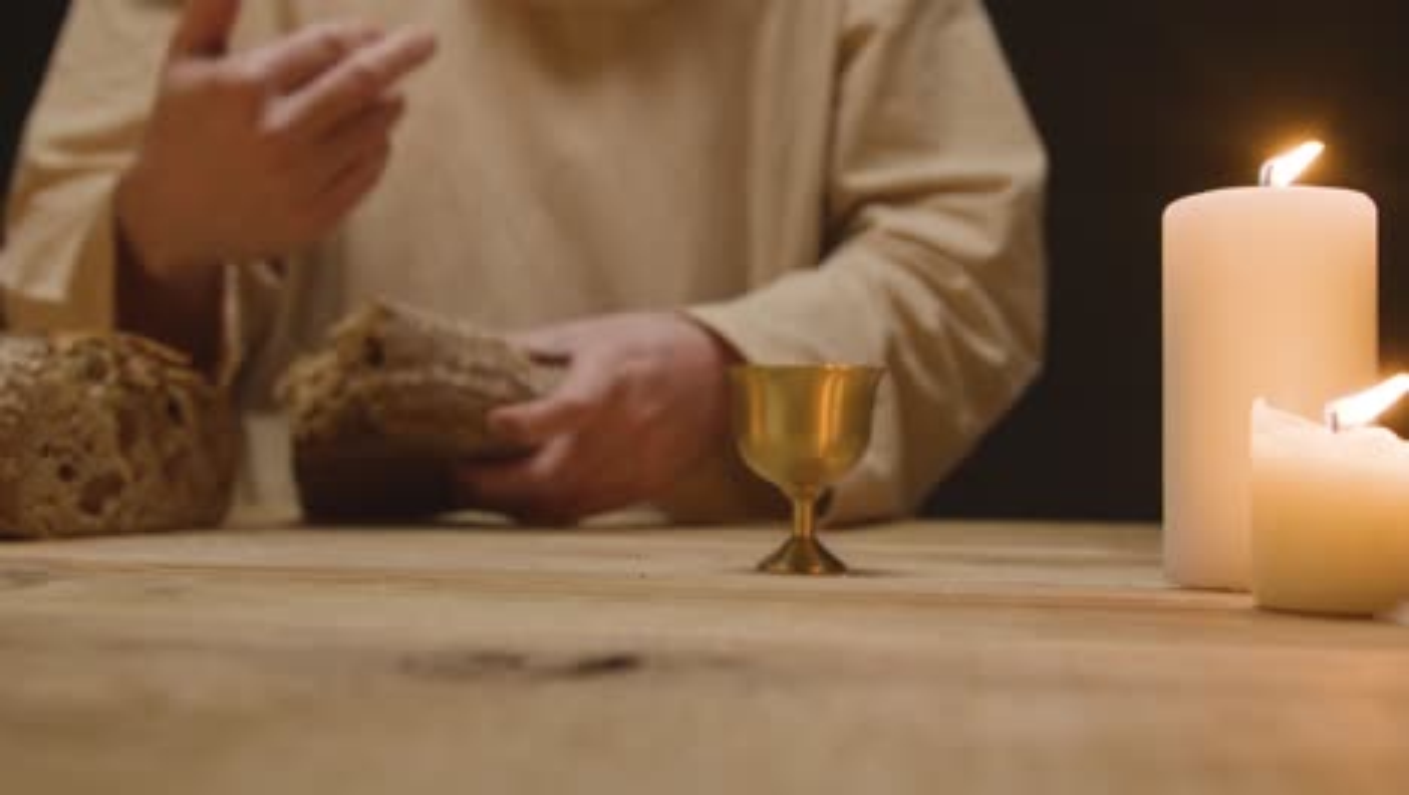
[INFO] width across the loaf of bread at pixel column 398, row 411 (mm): 108
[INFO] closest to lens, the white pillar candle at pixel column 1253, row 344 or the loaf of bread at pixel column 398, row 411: white pillar candle
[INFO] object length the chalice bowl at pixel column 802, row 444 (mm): 80
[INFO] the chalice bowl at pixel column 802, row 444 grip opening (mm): 51
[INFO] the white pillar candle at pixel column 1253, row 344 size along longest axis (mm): 149
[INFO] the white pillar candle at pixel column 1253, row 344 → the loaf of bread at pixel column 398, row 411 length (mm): 486
